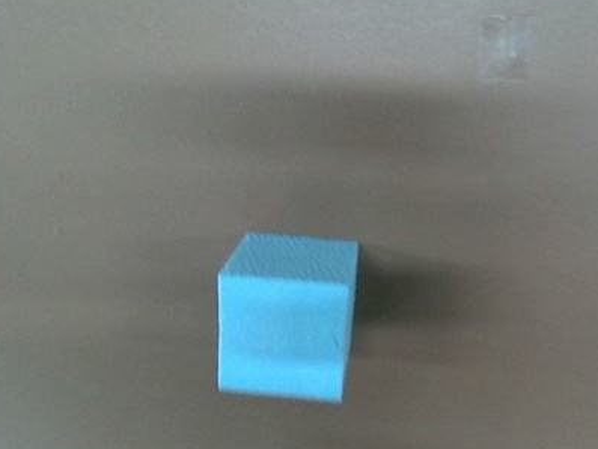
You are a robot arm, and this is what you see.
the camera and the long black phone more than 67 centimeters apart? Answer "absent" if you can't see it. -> absent
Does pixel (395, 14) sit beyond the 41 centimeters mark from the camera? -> No
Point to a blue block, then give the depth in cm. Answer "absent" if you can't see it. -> (285, 317), 27.6 centimeters
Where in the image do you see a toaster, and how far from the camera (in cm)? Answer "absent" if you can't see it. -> absent
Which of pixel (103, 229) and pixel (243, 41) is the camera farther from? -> That's pixel (103, 229).
